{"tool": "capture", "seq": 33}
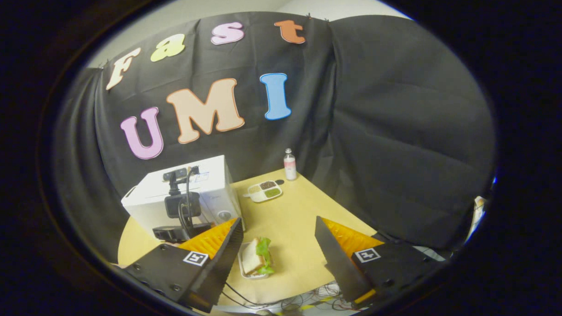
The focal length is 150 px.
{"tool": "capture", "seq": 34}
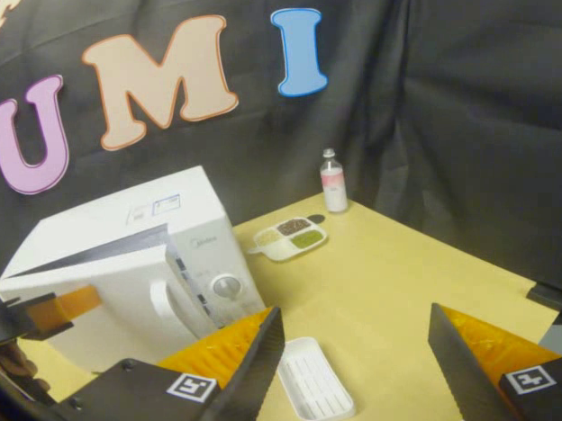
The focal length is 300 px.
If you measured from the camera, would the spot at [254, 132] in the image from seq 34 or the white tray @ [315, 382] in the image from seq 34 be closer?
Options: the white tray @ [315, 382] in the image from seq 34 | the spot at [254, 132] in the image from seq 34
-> the white tray @ [315, 382] in the image from seq 34
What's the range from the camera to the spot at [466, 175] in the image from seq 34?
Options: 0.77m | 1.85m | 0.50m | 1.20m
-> 0.77m
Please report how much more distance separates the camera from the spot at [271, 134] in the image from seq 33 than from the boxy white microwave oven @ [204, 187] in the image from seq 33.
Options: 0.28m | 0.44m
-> 0.44m
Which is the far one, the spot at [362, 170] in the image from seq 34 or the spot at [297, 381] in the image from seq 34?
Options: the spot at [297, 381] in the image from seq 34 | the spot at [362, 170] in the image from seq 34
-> the spot at [362, 170] in the image from seq 34
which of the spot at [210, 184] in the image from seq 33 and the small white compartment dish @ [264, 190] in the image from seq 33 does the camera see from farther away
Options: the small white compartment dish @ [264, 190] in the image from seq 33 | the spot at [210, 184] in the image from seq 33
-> the small white compartment dish @ [264, 190] in the image from seq 33
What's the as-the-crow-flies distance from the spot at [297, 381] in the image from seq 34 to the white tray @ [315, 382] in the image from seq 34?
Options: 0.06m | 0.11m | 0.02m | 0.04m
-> 0.02m
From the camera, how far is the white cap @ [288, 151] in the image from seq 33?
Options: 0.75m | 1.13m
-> 0.75m
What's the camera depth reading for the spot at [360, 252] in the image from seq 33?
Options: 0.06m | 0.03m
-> 0.06m
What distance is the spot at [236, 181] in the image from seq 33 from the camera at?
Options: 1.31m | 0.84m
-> 0.84m
